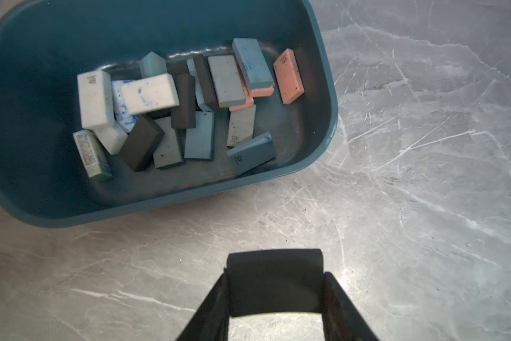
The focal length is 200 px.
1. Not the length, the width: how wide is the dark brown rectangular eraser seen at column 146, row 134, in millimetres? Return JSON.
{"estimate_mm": 27}
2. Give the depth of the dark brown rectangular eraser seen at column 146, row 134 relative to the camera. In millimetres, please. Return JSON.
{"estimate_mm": 179}
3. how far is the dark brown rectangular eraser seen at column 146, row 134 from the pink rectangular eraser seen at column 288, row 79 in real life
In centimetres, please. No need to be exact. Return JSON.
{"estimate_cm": 14}
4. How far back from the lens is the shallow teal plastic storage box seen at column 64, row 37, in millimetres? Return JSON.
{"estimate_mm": 169}
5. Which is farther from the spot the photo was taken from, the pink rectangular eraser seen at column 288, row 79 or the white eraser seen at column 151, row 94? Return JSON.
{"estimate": "pink rectangular eraser"}
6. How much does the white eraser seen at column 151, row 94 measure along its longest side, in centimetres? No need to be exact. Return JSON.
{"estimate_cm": 5}
